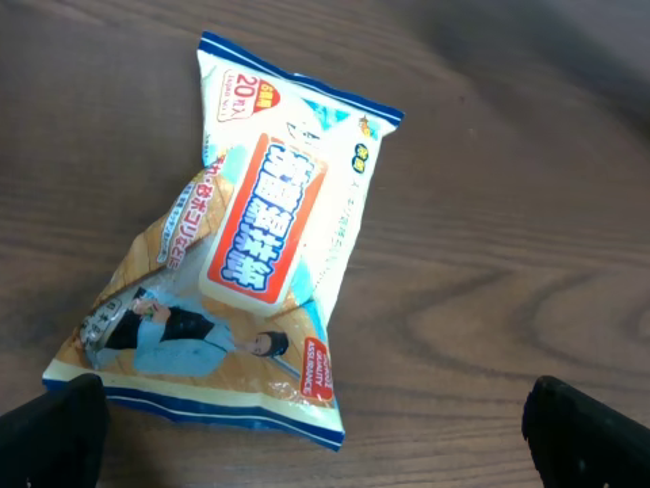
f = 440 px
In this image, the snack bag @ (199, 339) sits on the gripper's left.
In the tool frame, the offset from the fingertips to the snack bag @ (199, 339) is 5.2 cm to the left, 5.7 cm down and 9.3 cm forward.
